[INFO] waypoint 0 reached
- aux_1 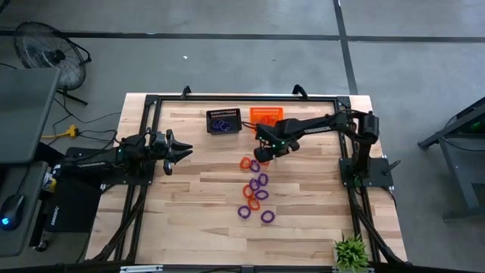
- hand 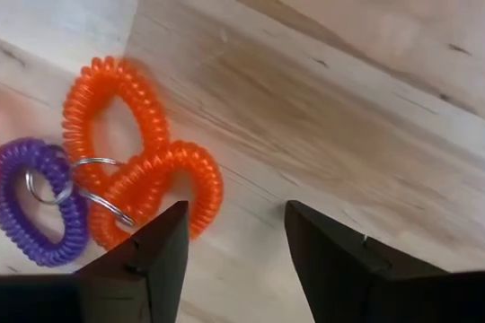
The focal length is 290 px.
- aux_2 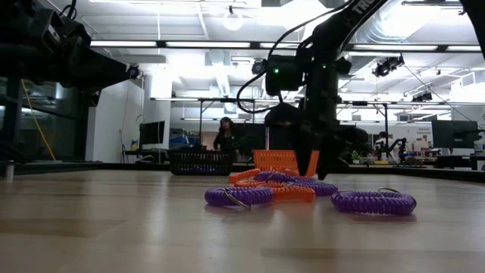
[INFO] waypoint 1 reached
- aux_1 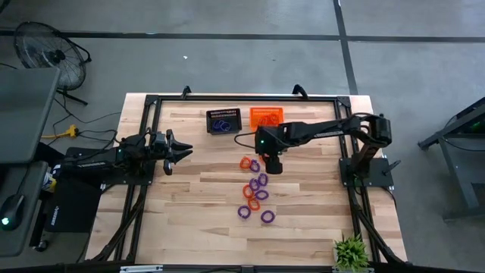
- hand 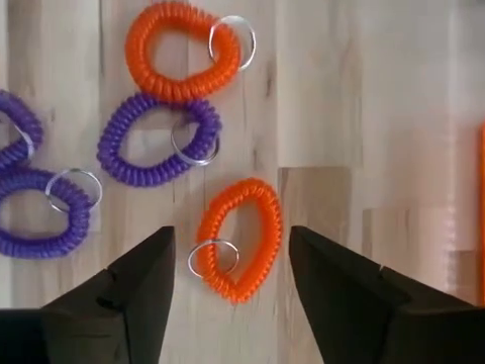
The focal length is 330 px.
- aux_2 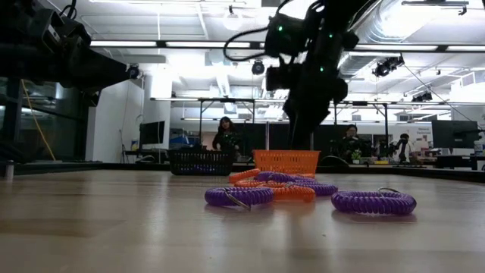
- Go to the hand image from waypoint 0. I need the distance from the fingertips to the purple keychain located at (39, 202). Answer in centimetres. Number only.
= 9.1
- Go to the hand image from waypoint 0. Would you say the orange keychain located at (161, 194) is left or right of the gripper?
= left
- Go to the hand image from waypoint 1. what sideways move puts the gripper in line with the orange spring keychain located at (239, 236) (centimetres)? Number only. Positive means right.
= 0.6
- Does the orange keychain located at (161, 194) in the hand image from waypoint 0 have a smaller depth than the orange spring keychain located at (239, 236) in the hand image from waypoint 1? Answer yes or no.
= Yes
